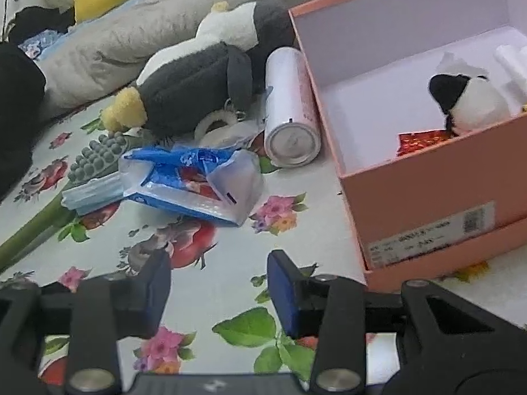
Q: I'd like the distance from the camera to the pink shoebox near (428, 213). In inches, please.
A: 9.3 in
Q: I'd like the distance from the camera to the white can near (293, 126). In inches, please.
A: 16.8 in
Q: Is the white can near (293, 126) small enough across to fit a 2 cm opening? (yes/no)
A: No
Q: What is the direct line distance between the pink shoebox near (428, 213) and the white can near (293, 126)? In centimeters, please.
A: 20.8 cm
